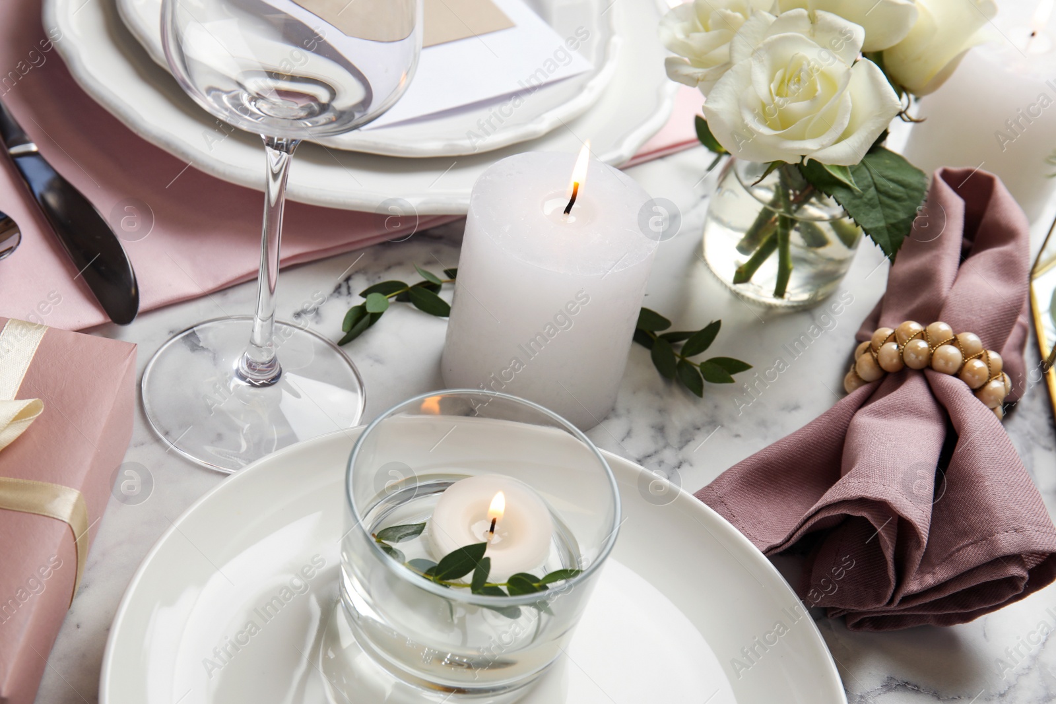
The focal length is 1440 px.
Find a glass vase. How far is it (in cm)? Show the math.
Pixel: (777, 235)
Endpoints: (716, 193), (839, 280)
Size in pixels = √((839 - 716)² + (280 - 193)²) = 151 px
True size ≈ 6.4 cm
Distance from the camera = focal length · true size / size in pixels = 1440 · 6.4 / 151 = 61.0 cm
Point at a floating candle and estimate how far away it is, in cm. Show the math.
Pixel: (499, 512)
Endpoints: (436, 508), (552, 538)
Size in pixels = √((552 - 436)² + (538 - 508)²) = 120 px
True size ≈ 3.8 cm
Distance from the camera = focal length · true size / size in pixels = 1440 · 3.8 / 120 = 45.6 cm
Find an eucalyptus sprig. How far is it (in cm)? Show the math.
Pixel: (468, 566)
Endpoints: (375, 540), (573, 576)
Size in pixels = √((573 - 375)² + (576 - 540)²) = 201 px
True size ≈ 6.0 cm
Distance from the camera = focal length · true size / size in pixels = 1440 · 6.0 / 201 = 43.0 cm
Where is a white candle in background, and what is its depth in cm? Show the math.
Pixel: (549, 285)
Endpoints: (534, 401), (568, 154)
Size in pixels = √((568 - 534)² + (401 - 154)²) = 249 px
True size ≈ 9.1 cm
Distance from the camera = focal length · true size / size in pixels = 1440 · 9.1 / 249 = 52.6 cm
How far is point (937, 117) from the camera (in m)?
0.668
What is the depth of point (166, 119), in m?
0.579
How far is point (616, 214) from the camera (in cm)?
52.7
